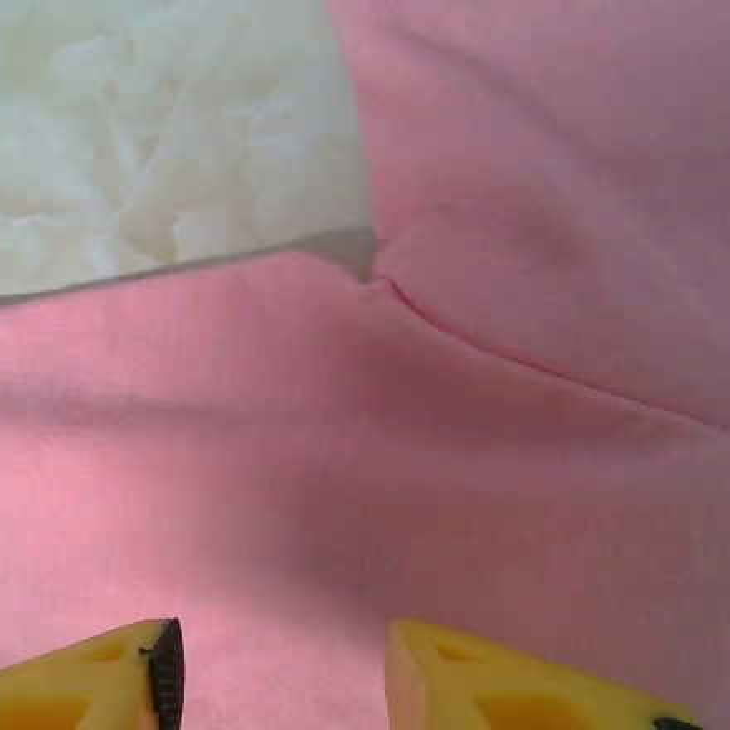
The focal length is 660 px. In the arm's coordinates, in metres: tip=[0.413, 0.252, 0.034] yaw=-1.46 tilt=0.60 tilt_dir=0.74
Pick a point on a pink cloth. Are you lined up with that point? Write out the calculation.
Pink cloth: pixel (531, 440)
Spot straight below the gripper: (328, 611)
Error right in the image ≈ 0.034 m
Error up in the image ≈ 0.030 m
Image right, in the arm's axes = (cos(yaw), sin(yaw)) = (cos(-1.46), sin(-1.46)) = (0.111, -0.994)
Image up, in the arm's axes = (-sin(yaw), cos(yaw)) = (0.994, 0.111)
Move = error right × image right + error up × image up = 0.034 × (0.111, -0.994) + 0.030 × (0.994, 0.111) = (0.034, -0.030) m
Target = tip + move = (0.413, 0.252) + (0.034, -0.030) = (0.447, 0.222) m
Distance to move = √(0.034² + (-0.030)²) = 0.045 m
Lined up (within 0.02 m)? 0.045 ≥ 0.02, so no
